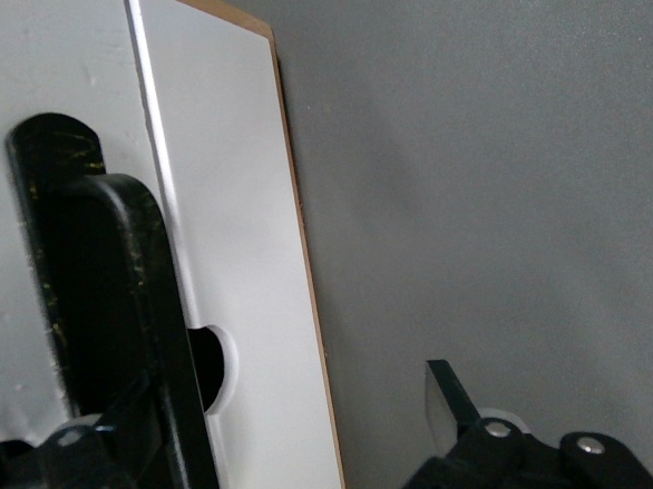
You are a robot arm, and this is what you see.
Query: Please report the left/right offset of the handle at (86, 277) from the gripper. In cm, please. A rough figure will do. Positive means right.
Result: -6
